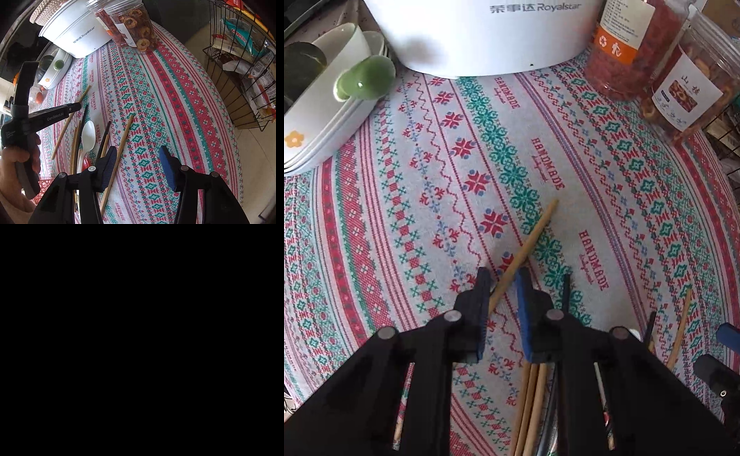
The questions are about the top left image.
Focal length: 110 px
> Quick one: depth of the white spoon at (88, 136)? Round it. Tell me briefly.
The white spoon at (88, 136) sits about 17 cm away.
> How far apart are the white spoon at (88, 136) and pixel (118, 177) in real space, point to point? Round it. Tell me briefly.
approx 9 cm
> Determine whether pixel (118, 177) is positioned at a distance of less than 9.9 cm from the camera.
no
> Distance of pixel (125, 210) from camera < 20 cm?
yes
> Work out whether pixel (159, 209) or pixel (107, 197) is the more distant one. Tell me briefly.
Pixel (107, 197).
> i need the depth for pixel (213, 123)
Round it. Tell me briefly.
Roughly 11 cm.
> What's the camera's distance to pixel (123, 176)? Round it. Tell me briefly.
It's 14 cm away.
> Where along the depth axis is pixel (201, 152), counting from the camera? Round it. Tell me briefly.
It's 11 cm away.
